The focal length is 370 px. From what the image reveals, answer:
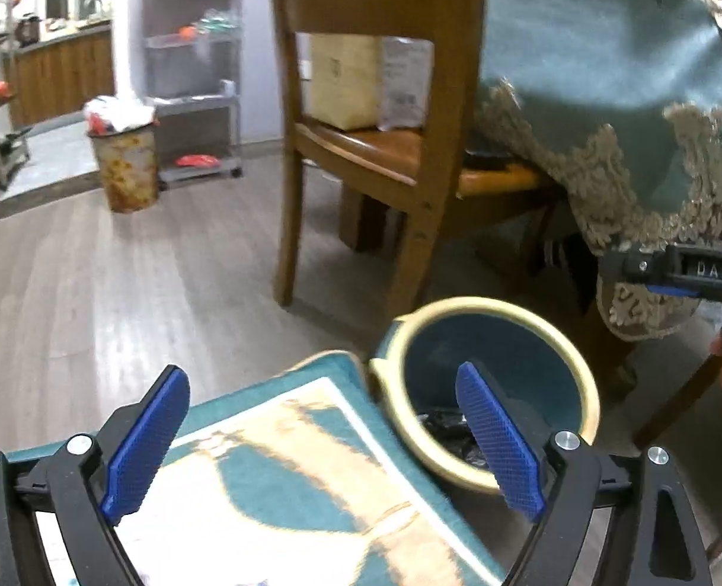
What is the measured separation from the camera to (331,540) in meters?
0.255

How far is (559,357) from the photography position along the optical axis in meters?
0.421

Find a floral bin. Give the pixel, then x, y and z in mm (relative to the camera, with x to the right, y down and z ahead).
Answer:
[126, 162], at (-738, -408, 927)

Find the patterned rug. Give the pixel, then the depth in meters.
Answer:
[295,470], 0.300 meters

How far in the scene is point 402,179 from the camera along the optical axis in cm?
41.8

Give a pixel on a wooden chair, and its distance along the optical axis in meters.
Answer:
[384, 55], 0.423 meters

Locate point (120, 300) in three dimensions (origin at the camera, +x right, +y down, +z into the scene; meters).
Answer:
(-0.571, 0.027, 0.734)

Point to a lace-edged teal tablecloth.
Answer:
(621,85)

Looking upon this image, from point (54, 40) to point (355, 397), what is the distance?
332.6 cm

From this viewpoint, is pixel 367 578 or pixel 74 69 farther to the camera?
pixel 74 69

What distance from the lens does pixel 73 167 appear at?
1.337 m

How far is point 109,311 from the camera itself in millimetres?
703

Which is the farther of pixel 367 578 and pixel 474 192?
pixel 474 192

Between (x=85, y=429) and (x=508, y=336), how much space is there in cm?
71.1

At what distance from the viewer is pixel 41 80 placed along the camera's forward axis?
1655 mm

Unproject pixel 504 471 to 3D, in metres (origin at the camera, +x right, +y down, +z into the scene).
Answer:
(0.038, 0.047, 0.082)

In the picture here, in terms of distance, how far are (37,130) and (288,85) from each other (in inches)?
117.42

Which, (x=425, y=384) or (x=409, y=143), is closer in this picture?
(x=409, y=143)

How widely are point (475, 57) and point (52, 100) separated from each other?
3274 mm

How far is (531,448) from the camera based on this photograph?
0.075 metres

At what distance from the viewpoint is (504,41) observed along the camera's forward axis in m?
0.395
